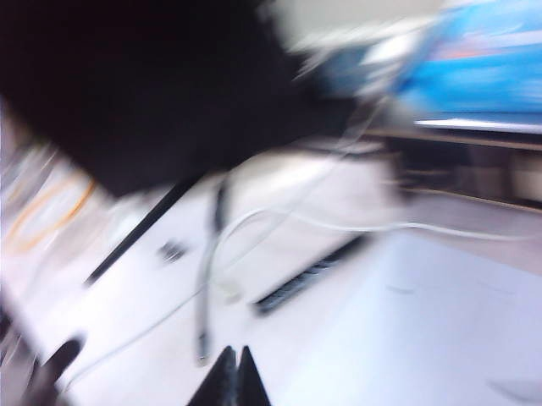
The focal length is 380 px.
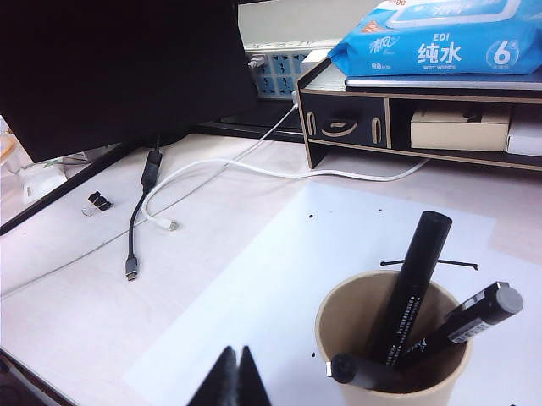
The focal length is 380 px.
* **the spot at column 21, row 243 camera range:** 51.0 cm.
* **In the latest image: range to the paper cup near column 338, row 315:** 22.4 cm.
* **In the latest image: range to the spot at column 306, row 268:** 36.9 cm.
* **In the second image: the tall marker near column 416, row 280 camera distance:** 20.2 cm.
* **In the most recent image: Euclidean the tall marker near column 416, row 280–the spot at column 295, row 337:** 14.0 cm.
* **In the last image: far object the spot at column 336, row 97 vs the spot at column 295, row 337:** The spot at column 336, row 97.
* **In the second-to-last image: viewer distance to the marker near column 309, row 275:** 39.9 cm.
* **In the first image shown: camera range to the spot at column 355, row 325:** 34.1 cm.
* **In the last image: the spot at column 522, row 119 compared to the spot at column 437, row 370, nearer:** The spot at column 437, row 370.
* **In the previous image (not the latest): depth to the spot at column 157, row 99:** 46.9 cm.
